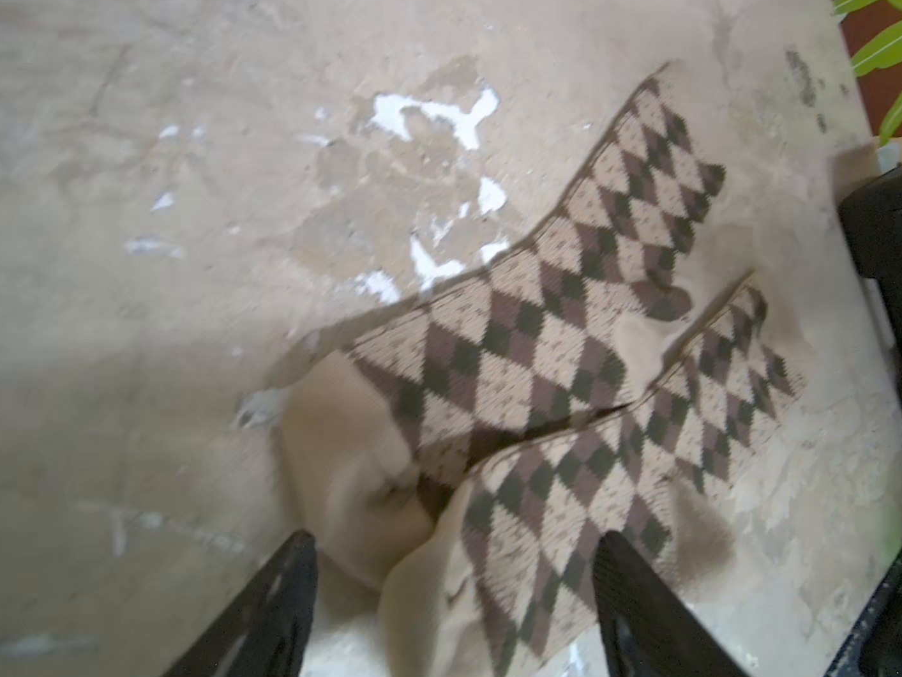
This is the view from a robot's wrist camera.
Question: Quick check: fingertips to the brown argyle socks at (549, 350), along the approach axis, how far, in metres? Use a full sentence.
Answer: To be level with the brown argyle socks at (549, 350), the gripper must still advance 0.090 m.

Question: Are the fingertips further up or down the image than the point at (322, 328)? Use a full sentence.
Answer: The fingertips are further down in the image.

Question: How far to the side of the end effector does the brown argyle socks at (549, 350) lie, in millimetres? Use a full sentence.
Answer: Lining my fingers up with the brown argyle socks at (549, 350) takes a sideways move of 36 mm right.

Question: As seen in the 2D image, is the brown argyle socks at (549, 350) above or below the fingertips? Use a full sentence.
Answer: In the 2D image, the brown argyle socks at (549, 350) is above the fingertips.

